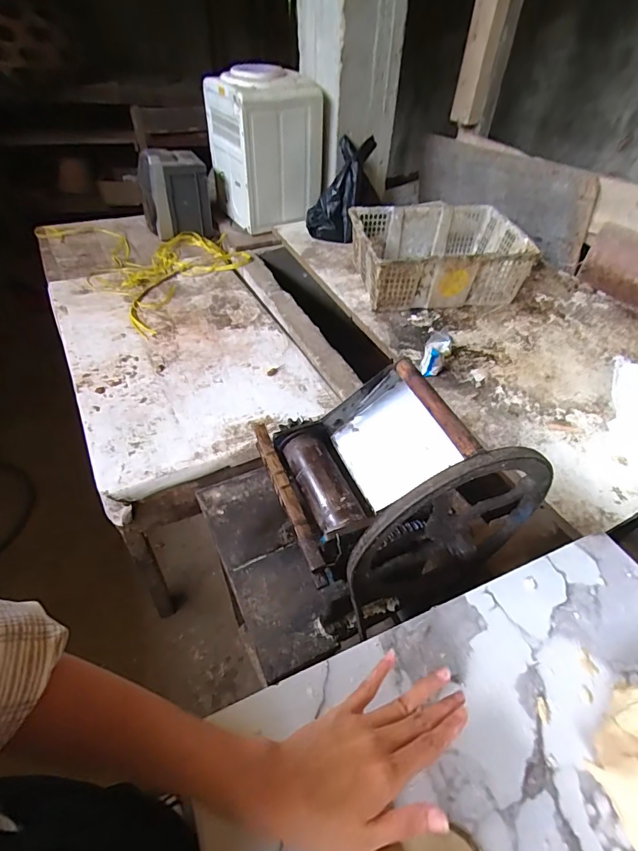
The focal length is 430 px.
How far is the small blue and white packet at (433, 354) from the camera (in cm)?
104.8
